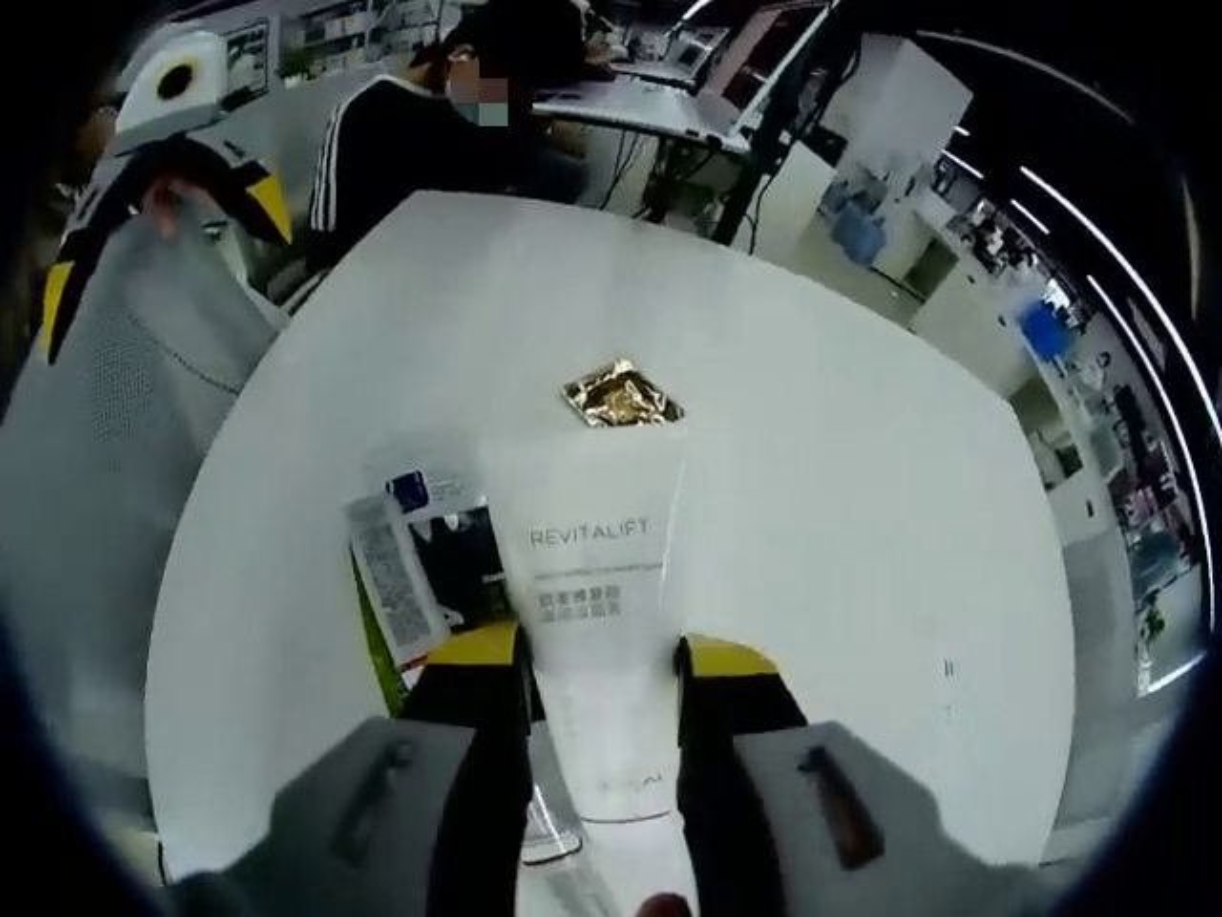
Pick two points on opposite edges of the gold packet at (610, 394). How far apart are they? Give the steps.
Real size ≈ 6.8 cm
Opposite edges: (566, 398), (661, 390)
Apparent size = √((661 − 566)² + (398 − 390)²) = 95 px
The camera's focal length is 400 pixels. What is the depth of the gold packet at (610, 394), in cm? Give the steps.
Depth = focal length × real size ÷ apparent size = 400 × 6.8 ÷ 95 = 28.6 cm
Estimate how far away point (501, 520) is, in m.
0.110
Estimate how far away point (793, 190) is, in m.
1.371
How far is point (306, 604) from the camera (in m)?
0.159
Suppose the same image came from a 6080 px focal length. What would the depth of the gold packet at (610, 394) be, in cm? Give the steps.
Depth = focal length × real size ÷ apparent size = 6080 × 6.8 ÷ 95 = 435.2 cm
